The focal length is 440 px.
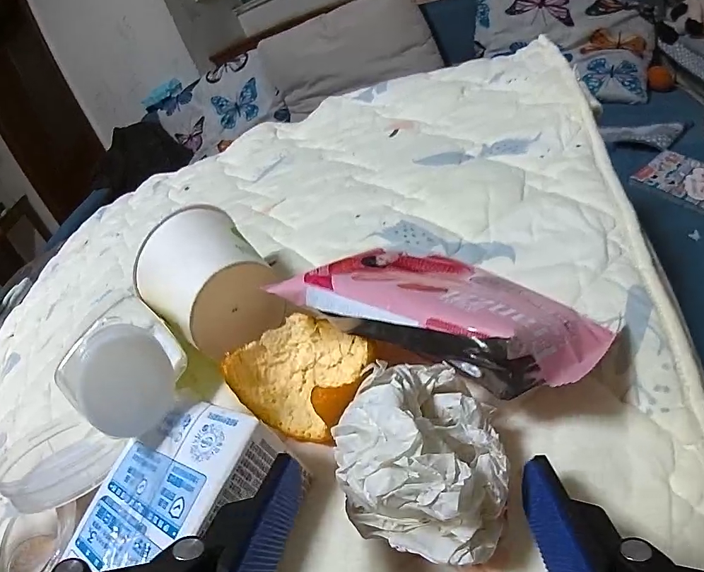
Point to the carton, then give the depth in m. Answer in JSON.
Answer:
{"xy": [167, 490], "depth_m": 0.123}

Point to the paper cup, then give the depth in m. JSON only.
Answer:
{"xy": [196, 285], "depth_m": 0.190}

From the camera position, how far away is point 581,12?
1.041 metres

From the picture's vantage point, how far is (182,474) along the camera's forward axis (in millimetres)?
126

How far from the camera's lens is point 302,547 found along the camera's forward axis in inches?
5.26

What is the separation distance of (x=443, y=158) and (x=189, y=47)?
76.41 inches

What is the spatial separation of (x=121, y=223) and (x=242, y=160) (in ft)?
0.677

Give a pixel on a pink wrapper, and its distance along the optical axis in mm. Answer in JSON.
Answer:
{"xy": [464, 313], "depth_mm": 125}

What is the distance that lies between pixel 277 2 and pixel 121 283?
2.251 metres

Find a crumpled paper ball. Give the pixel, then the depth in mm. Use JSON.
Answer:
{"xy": [422, 462], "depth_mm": 92}

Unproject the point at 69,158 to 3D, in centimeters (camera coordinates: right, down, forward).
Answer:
(-176.3, -85.1, 220.9)

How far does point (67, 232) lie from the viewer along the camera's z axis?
1.501 meters

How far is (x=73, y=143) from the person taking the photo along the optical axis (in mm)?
2138

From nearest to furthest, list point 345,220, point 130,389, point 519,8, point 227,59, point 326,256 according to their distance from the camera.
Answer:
1. point 130,389
2. point 326,256
3. point 345,220
4. point 519,8
5. point 227,59

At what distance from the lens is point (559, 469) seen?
0.391ft

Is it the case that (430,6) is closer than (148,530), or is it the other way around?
(148,530)

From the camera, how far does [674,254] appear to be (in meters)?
0.531

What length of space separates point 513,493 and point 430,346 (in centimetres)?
5.5

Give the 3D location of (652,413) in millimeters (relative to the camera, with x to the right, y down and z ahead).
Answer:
(102, 41, 117)

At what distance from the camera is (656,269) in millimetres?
168

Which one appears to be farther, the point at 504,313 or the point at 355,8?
the point at 355,8
